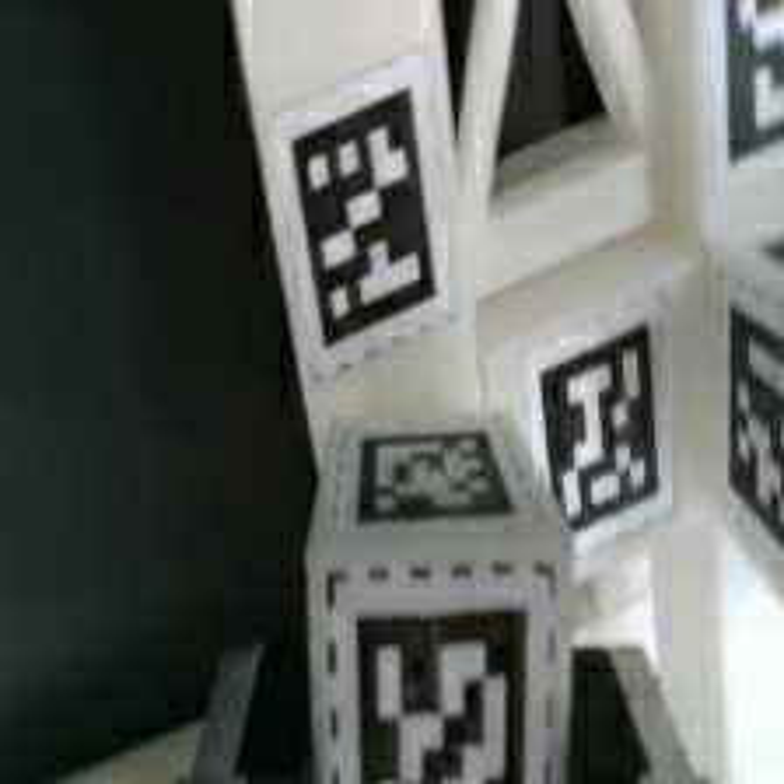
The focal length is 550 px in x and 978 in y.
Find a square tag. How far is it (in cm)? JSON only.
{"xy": [358, 166], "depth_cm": 9.1}
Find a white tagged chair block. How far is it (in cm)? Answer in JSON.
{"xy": [439, 558], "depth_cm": 6.3}
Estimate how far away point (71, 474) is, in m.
0.189
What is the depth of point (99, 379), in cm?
18.6
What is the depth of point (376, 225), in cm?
9.3
